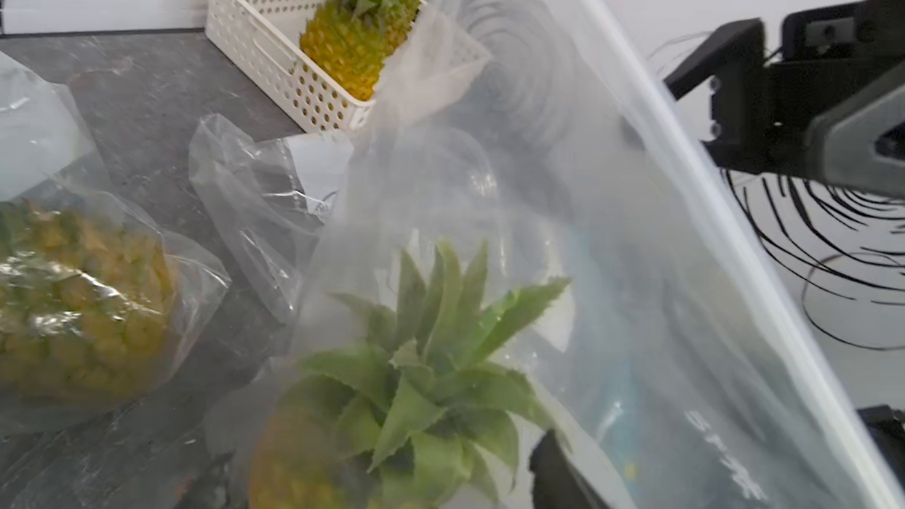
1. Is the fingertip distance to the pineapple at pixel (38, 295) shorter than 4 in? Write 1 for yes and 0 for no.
0
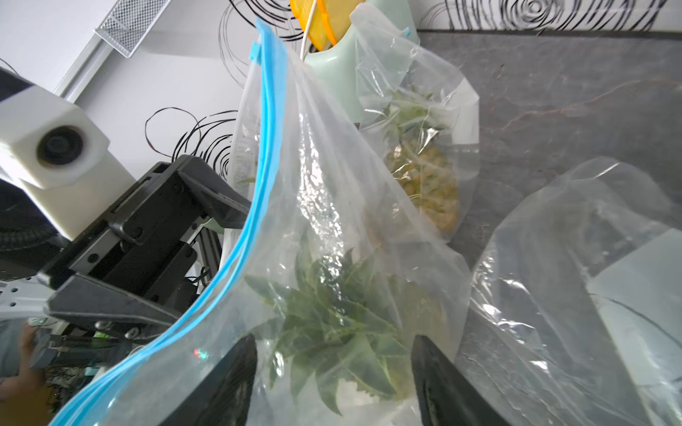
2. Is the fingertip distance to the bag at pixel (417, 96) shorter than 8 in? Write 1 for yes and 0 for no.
0
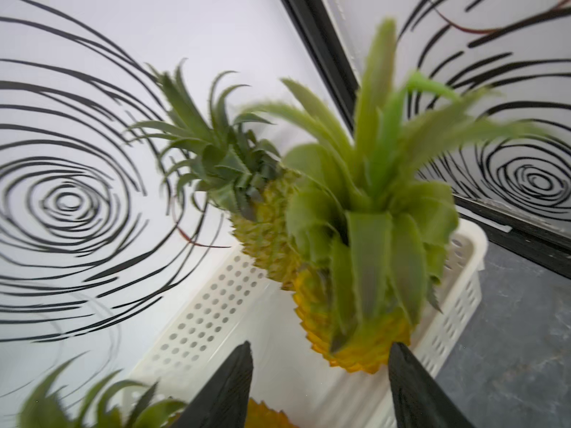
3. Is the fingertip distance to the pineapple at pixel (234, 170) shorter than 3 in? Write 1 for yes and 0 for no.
0
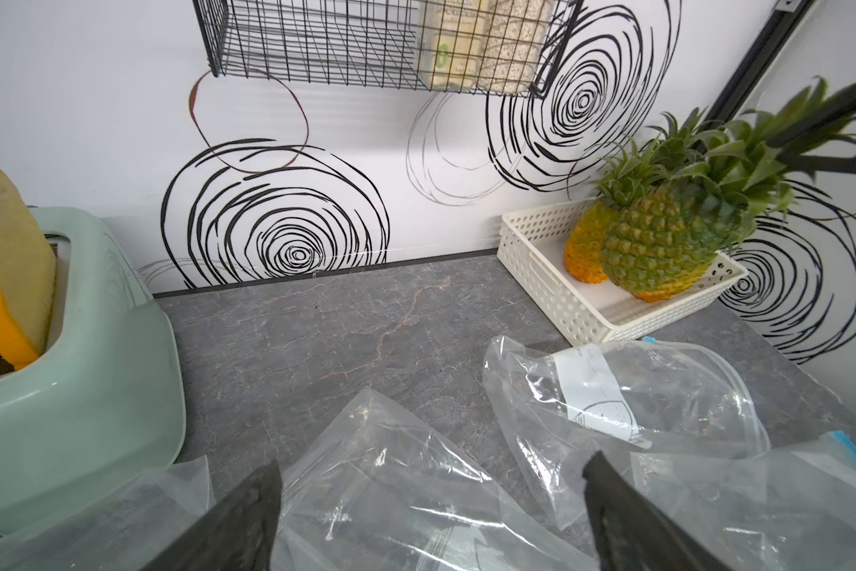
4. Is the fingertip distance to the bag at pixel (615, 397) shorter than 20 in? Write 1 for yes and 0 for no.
1
